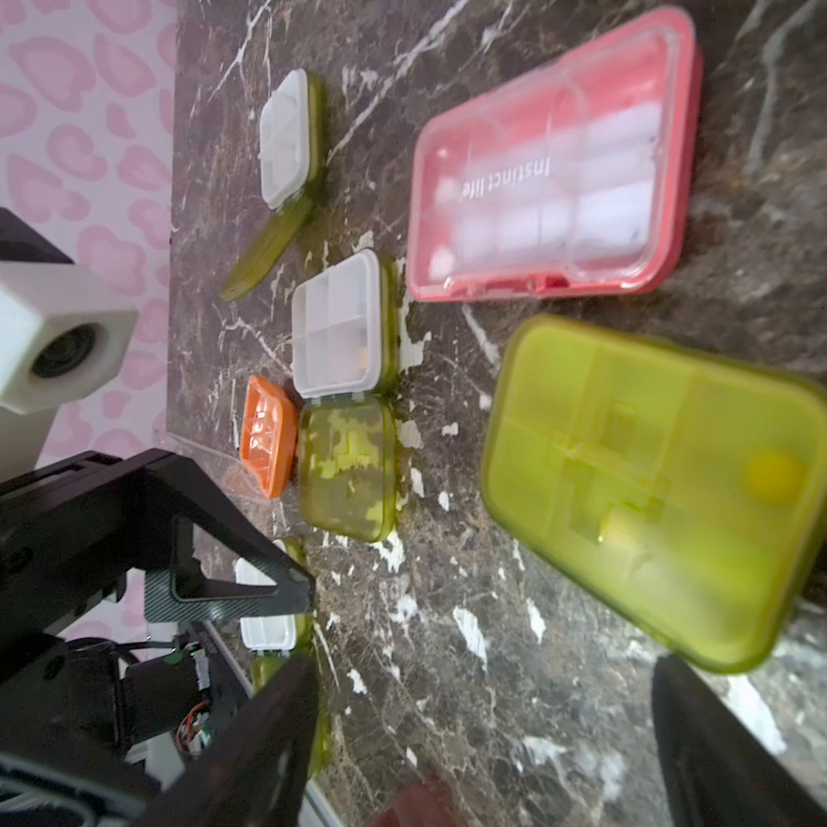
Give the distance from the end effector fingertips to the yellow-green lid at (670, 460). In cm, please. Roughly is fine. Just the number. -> 7
